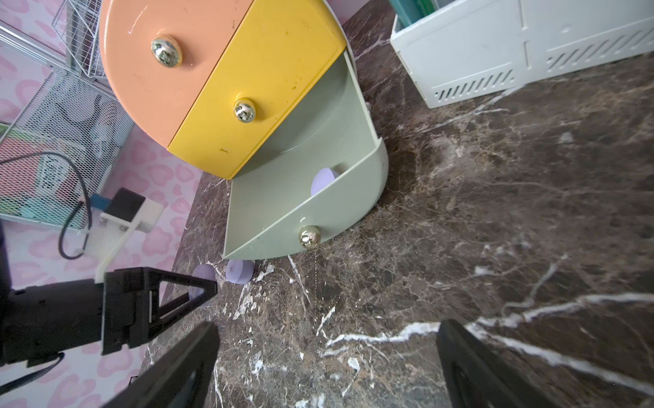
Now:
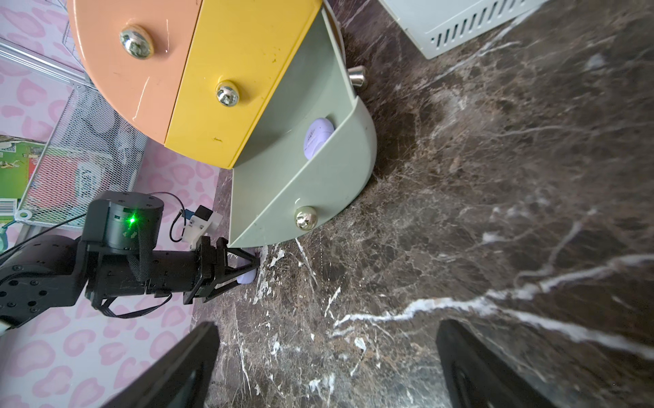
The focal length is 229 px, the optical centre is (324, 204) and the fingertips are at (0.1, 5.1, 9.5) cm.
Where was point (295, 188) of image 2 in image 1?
[306, 208]
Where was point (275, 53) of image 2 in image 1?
[296, 81]
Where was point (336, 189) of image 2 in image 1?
[343, 213]
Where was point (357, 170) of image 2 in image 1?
[365, 198]
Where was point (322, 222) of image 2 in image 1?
[322, 241]
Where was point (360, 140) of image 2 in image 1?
[375, 174]
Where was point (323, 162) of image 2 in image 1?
[338, 189]
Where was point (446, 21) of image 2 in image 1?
[450, 82]
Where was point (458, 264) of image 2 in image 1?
[452, 292]
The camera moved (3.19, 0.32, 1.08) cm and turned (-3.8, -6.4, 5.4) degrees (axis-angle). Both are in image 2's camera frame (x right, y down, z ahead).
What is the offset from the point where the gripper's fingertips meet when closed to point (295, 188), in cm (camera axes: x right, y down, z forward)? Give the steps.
Match in image 1: (306, 208)
Lens distortion: small
Without the rotation = (306, 208) rotated by (3.8, 6.4, -5.4) degrees = (331, 193)
Disparity in x = 331 - 295 = 36 px
Pixels from centre = 331 - 324 = 7 px
Depth = (focal length × move right - pixels from centre × move ahead) / disparity = (229 × 3.19 - 7 × 1.08) / 36 = (730.51 - 7.56) / 36 = 722.95 / 36 = 20.1 cm
Right of the camera = (x - centre x) × depth / focal length = (295 - 324) × 20.1 / 229 = -2.5 cm
Down from the camera = (y - centre y) × depth / focal length = (188 - 204) × 20.1 / 229 = -1.4 cm
Offset = (right, down, depth) - fingertips = (-2.5, -1.4, 20.1) - (0.1, 5.1, 9.5) = (-2.6, -6.5, 10.6) cm
Between the fingers? no
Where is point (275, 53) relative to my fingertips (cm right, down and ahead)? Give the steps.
Match in image 1: (296, 81)
Lens distortion: small
Without the rotation = (296, 81) rotated by (3.8, 6.4, -5.4) degrees = (309, 64)
Disparity in x = 309 - 275 = 34 px
Pixels from centre = 309 - 324 = -15 px
Depth = (focal length × move right - pixels from centre × move ahead) / disparity = (229 × 3.19 - (-15) × 1.08) / 34 = (730.51 - (-16.2)) / 34 = 746.71 / 34 = 22.0 cm
Right of the camera ≈ -4.6 cm
Down from the camera ≈ -13.6 cm
Offset = (right, down, depth) - fingertips = (-4.6, -13.6, 22.0) - (0.1, 5.1, 9.5) = (-4.7, -18.7, 12.5) cm
Between the fingers? no
